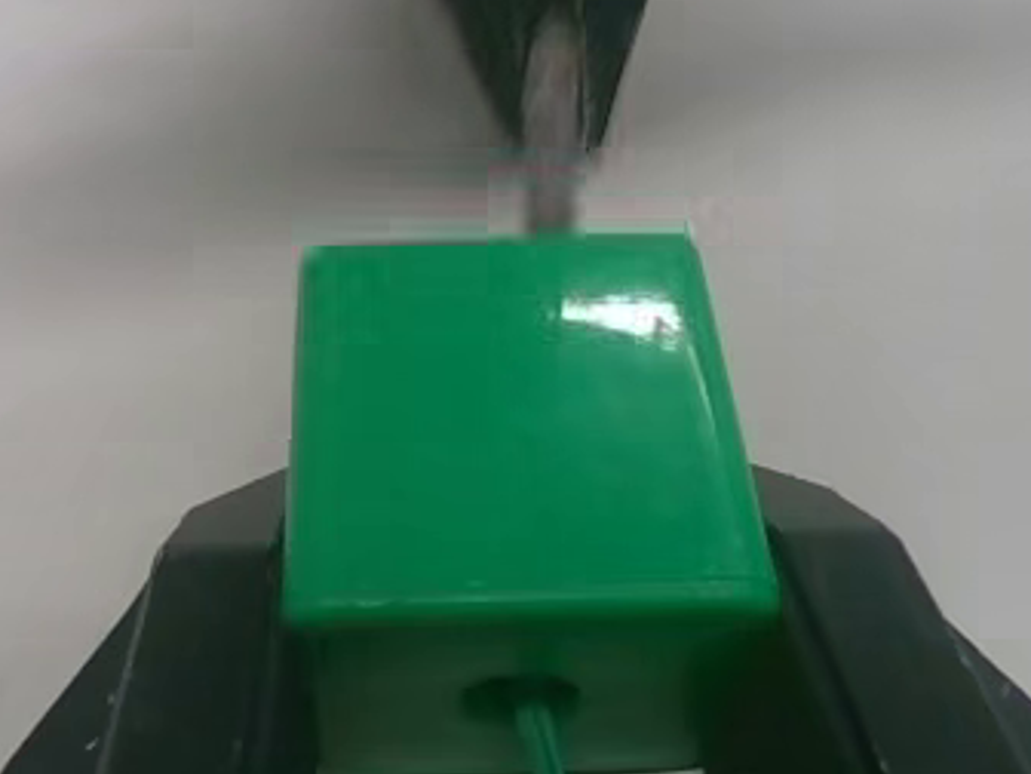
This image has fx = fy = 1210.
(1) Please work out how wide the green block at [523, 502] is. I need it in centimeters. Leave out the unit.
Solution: 2.8
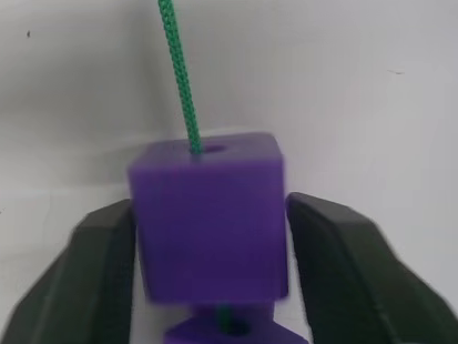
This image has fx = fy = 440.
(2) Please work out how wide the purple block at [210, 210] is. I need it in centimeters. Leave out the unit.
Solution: 2.9
